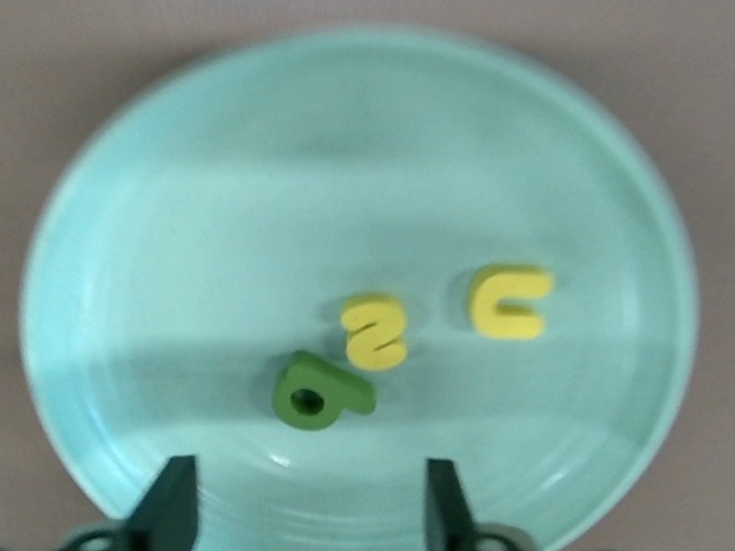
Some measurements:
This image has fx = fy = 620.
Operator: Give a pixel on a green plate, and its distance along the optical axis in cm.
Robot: (162, 218), 18.7 cm
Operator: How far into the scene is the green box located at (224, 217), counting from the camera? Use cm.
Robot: Not visible
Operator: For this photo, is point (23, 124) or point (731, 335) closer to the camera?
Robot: point (23, 124)
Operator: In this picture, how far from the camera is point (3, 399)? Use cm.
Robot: 21.8
